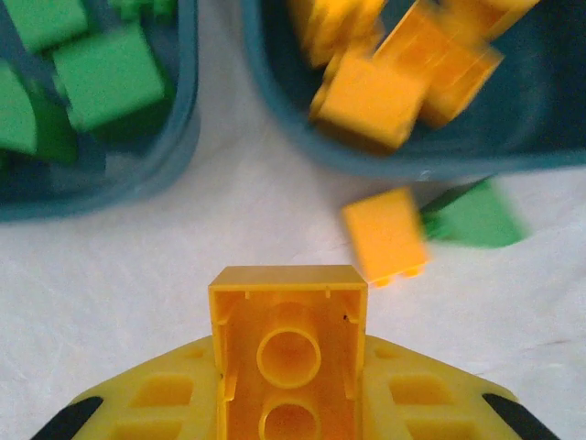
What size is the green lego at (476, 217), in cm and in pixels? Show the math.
Real size ≈ 3.6 cm
Edges: (427, 233), (509, 208)
Size in the image = sqrt((509 - 427)^2 + (233 - 208)^2) = 86 px
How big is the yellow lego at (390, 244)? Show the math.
Real size ≈ 3.8 cm
Edges: (374, 196), (400, 273)
Size in the image = sqrt((400 - 374)^2 + (273 - 196)^2) = 81 px
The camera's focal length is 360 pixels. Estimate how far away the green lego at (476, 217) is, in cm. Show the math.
Distance from the camera = focal length * real size / size in the image = 360 * 3.6 / 86 = 15.1 cm
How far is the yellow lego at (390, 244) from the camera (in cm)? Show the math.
Distance from the camera = focal length * real size / size in the image = 360 * 3.8 / 81 = 16.9 cm
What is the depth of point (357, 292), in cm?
7.0
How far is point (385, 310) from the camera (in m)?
0.18
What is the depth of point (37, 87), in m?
0.16
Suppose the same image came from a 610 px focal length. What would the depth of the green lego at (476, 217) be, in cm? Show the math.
Distance from the camera = focal length * real size / size in the image = 610 * 3.6 / 86 = 25.5 cm
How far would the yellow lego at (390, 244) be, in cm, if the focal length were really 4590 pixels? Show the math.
Distance from the camera = focal length * real size / size in the image = 4590 * 3.8 / 81 = 215.3 cm
